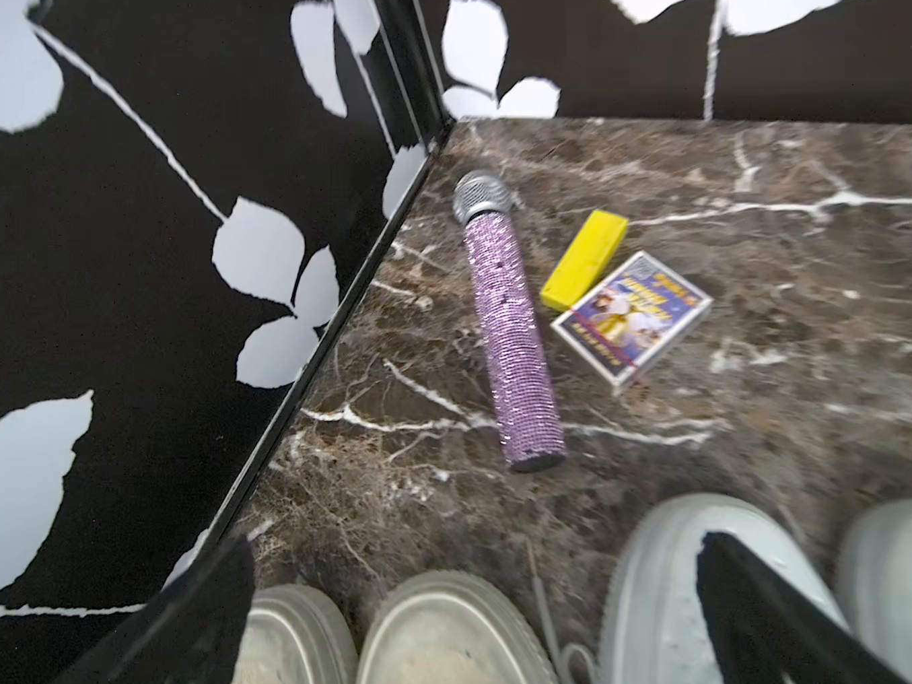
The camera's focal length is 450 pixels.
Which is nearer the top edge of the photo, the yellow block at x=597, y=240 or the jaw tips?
the yellow block at x=597, y=240
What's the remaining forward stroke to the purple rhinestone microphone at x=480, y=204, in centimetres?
29.7 centimetres
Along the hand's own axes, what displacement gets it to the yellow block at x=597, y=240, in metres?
right: 0.102 metres, then down: 0.036 metres, then forward: 0.274 metres
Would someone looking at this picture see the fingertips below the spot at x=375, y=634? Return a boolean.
false
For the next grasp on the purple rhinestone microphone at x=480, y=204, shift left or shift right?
right
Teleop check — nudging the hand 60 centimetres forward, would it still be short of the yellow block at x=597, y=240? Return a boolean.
false
